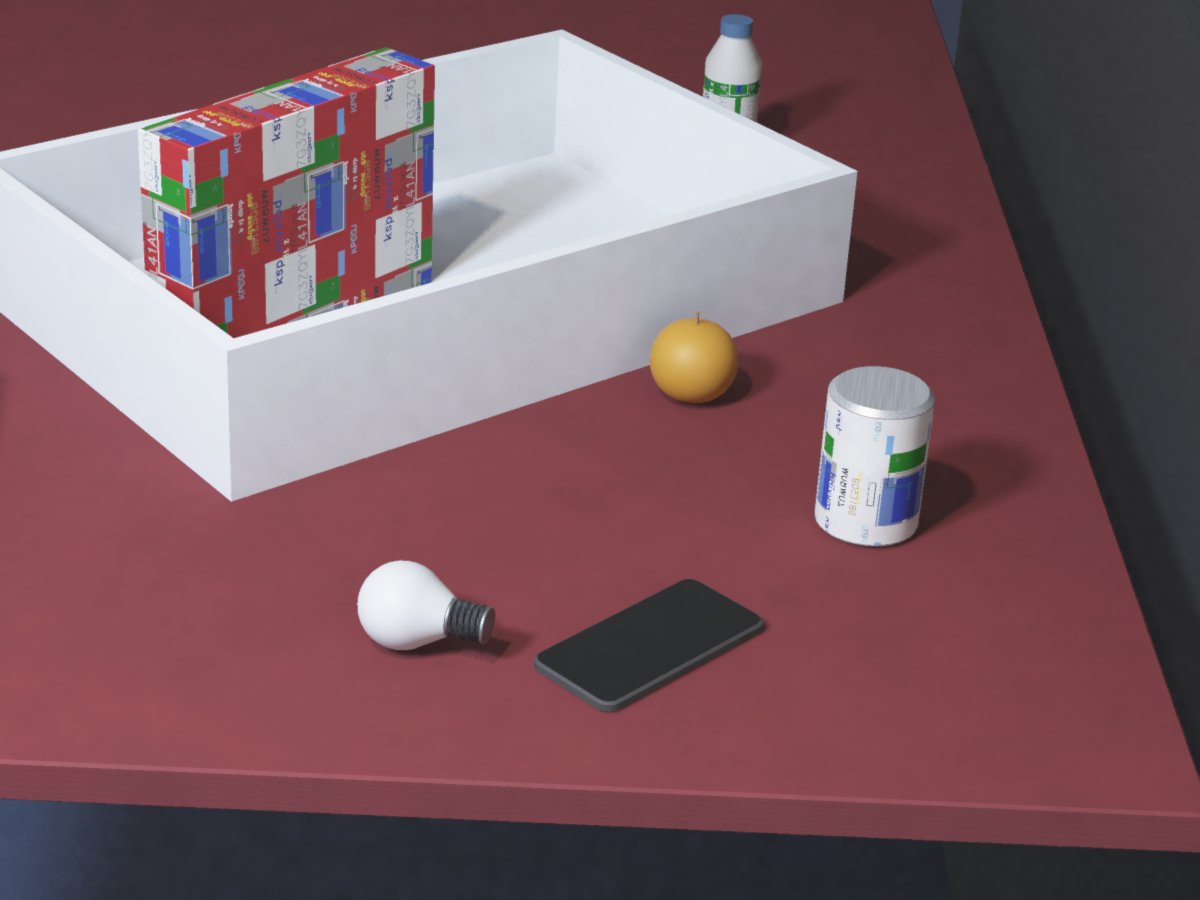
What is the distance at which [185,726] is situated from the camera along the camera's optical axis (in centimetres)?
145.7

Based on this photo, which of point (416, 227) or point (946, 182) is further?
point (946, 182)

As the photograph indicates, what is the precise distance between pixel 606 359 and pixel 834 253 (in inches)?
9.64

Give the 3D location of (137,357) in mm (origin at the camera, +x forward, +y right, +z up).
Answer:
(1750, -340, 68)

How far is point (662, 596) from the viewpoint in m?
1.596

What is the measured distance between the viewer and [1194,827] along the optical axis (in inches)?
56.49

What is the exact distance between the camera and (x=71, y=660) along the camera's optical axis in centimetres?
151.2

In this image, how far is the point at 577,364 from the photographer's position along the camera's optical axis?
1.856m

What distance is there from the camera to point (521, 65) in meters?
2.206

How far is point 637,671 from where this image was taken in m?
1.518

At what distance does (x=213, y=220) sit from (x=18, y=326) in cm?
22.9

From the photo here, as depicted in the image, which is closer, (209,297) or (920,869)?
(209,297)

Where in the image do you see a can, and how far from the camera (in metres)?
[874, 456], 1.640 metres

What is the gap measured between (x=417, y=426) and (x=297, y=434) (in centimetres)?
10.8

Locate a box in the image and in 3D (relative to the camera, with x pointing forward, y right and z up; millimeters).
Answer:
[294,194], at (1845, -237, 198)

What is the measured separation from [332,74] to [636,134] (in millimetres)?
373

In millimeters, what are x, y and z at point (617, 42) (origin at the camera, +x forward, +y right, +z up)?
(2566, 19, 439)

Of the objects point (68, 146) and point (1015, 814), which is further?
point (68, 146)

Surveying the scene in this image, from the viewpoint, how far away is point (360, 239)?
1924mm
